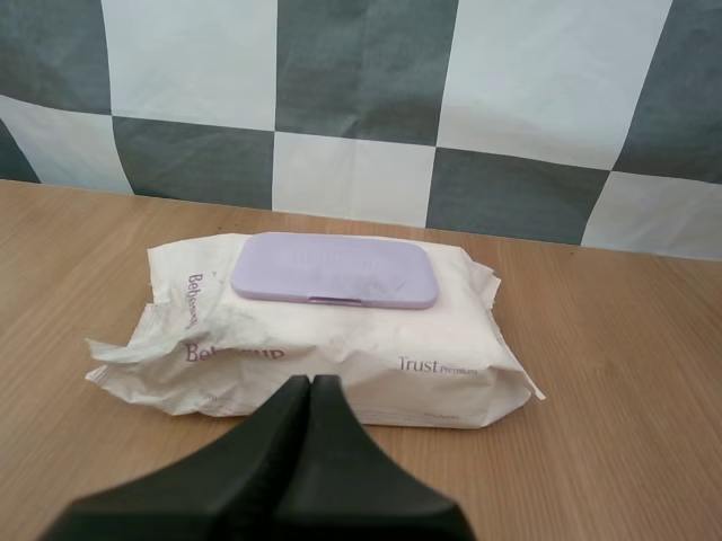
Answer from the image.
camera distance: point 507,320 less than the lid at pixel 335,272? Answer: nope
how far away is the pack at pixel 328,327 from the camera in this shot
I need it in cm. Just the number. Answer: 21.3
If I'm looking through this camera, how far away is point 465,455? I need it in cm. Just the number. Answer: 23.8
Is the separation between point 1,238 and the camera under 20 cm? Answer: nope
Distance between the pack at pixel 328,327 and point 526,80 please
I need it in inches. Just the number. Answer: 11.4
